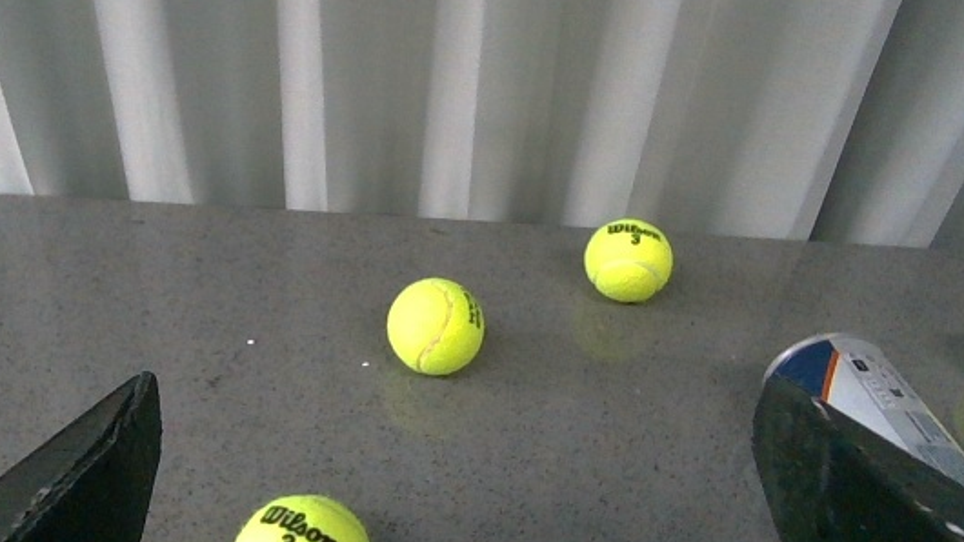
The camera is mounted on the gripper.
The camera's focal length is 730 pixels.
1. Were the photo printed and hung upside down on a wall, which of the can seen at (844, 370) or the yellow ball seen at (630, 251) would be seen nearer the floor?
the yellow ball
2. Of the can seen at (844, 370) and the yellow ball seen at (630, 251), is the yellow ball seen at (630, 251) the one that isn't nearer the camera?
yes
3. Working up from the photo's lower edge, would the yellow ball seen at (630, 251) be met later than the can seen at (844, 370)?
yes
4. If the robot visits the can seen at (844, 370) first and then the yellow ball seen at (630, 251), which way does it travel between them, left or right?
left
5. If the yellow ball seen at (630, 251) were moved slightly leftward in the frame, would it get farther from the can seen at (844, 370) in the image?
yes
